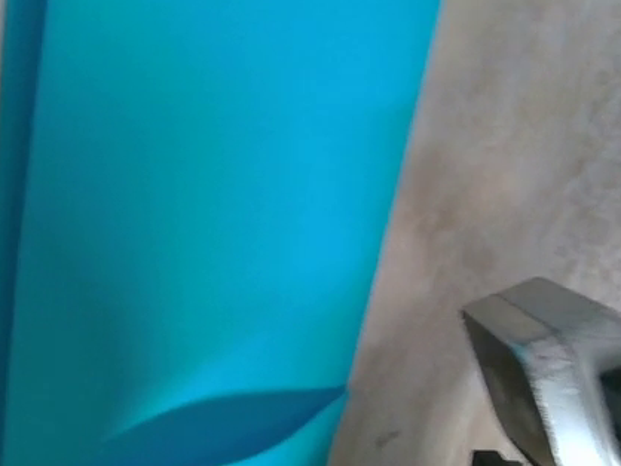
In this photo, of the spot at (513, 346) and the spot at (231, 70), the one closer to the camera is the spot at (231, 70).
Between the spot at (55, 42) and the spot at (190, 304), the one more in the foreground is the spot at (55, 42).
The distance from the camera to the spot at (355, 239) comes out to 14.3cm.
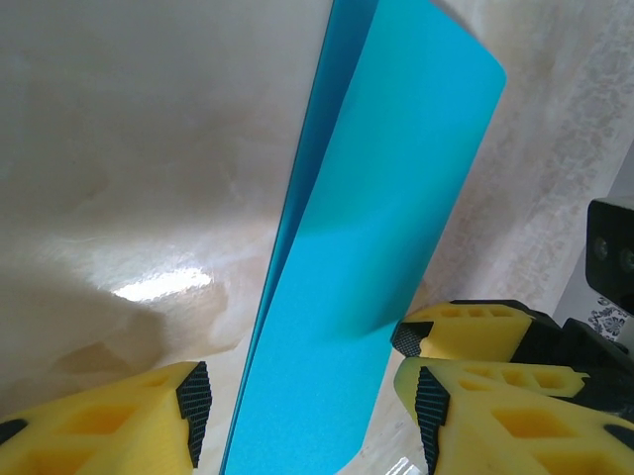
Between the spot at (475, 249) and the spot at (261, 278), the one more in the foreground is the spot at (261, 278).
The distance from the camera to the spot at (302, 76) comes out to 9.3cm.
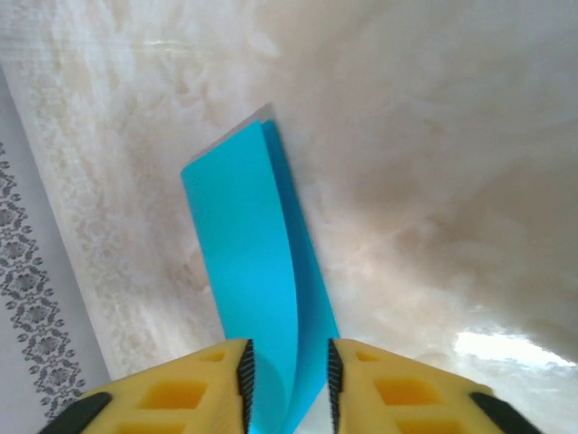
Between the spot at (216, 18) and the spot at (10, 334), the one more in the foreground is the spot at (216, 18).
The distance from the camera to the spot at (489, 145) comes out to 8.4cm.
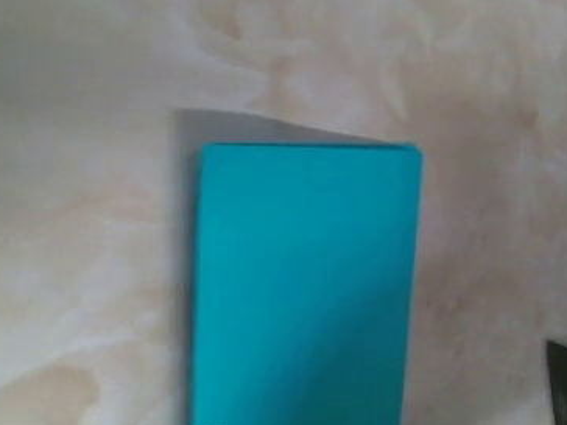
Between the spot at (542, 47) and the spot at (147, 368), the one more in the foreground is the spot at (147, 368).
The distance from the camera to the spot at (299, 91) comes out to 17.7cm.
